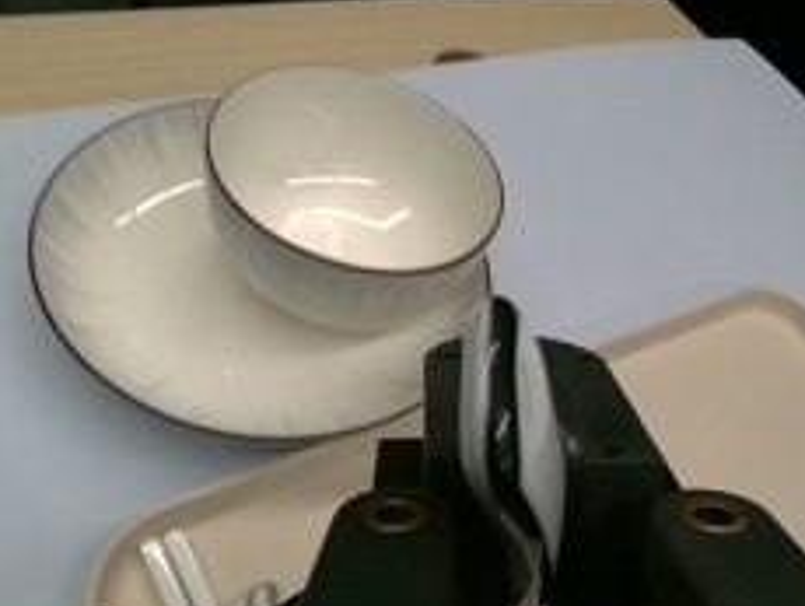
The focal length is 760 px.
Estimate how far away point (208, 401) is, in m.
0.288
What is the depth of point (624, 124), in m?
0.484
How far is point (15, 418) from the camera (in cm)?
27.1
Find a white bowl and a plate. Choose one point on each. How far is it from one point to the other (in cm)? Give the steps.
White bowl: at (358, 194), depth ≈ 33.4 cm
Plate: at (243, 373), depth ≈ 30.2 cm
Gap across the image ≈ 9.0 cm
Depth gap = 33.4 − 30.2 = 3.2 cm
Distance = √(gap across the image² + depth gap²) = √(9.0² + 3.2²) = 9.6 cm
